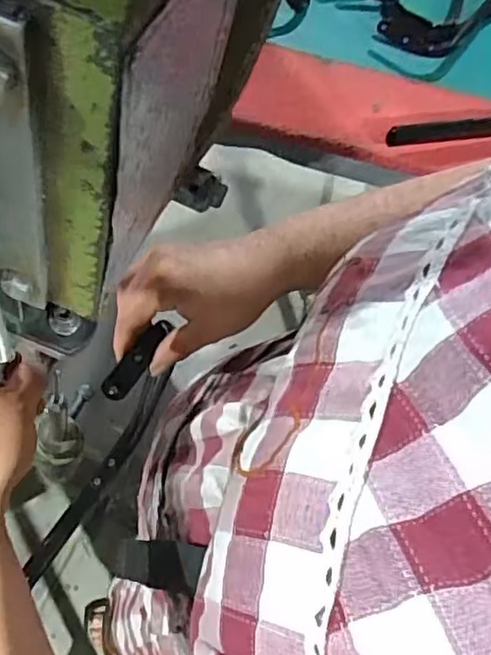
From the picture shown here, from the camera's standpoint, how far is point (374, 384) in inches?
9.26

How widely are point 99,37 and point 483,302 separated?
0.498ft

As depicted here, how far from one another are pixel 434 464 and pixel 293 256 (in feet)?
0.768

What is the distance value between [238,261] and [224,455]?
0.423 ft

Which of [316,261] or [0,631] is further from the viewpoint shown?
[316,261]

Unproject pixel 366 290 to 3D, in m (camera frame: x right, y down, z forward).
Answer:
(0.048, -0.014, 0.270)

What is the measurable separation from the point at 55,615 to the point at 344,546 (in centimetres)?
121.4

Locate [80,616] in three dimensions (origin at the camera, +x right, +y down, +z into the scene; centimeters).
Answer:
(-35.5, 62.8, 125.2)

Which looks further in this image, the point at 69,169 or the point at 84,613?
the point at 84,613

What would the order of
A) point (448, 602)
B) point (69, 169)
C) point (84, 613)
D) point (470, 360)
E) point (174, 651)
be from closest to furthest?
point (69, 169) < point (448, 602) < point (470, 360) < point (174, 651) < point (84, 613)

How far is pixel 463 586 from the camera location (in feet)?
0.581

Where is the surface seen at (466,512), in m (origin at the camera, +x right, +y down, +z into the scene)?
(0.062, 0.054, 0.188)

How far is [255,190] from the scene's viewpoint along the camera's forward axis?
1930 millimetres

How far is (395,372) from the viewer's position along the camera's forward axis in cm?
23.4

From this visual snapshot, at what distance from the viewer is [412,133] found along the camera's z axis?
718mm

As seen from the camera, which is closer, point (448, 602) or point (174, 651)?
point (448, 602)

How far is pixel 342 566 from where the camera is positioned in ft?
0.653

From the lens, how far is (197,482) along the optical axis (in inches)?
15.30

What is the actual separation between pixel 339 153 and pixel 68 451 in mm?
464

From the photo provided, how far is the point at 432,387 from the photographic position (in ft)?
0.719

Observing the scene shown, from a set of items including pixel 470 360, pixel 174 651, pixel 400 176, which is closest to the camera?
pixel 470 360

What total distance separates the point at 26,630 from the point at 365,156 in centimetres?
62.0

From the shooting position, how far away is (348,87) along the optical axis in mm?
773
